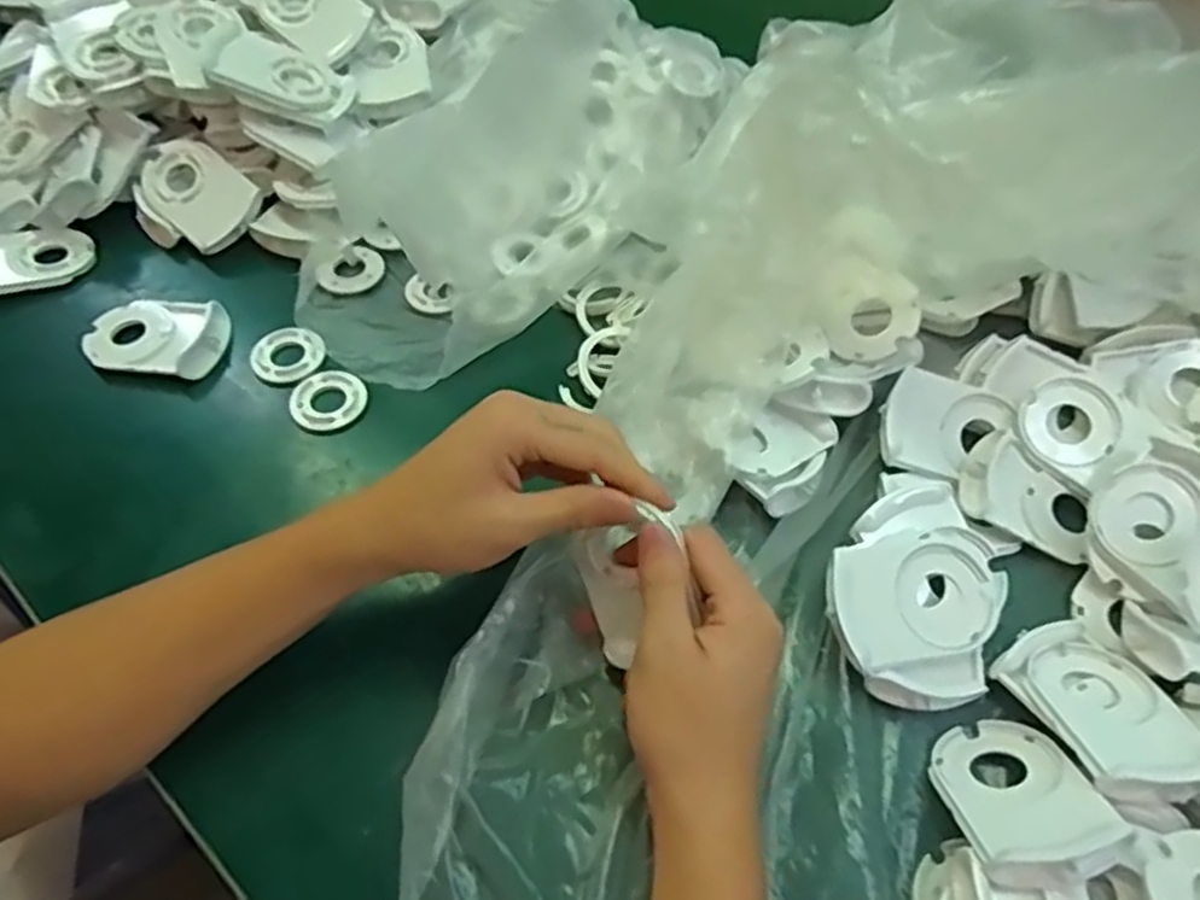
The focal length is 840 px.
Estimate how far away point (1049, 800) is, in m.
0.350
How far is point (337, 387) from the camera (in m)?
0.502
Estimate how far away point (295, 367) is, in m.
0.525
